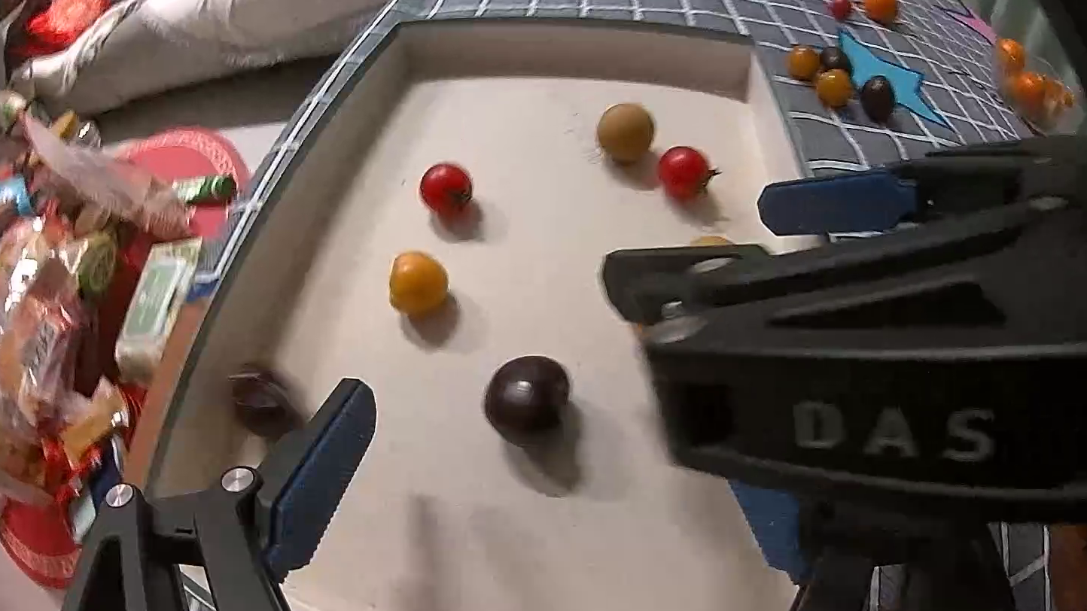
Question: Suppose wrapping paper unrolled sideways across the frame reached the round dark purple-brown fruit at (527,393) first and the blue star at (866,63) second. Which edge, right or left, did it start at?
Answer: Left.

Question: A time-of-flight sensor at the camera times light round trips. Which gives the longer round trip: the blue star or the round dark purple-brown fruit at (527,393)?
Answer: The blue star.

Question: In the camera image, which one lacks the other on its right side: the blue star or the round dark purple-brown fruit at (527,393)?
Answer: The blue star.

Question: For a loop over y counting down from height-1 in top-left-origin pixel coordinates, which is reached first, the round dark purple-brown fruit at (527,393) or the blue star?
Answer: The round dark purple-brown fruit.

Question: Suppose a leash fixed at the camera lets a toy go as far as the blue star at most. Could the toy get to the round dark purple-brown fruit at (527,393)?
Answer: Yes.

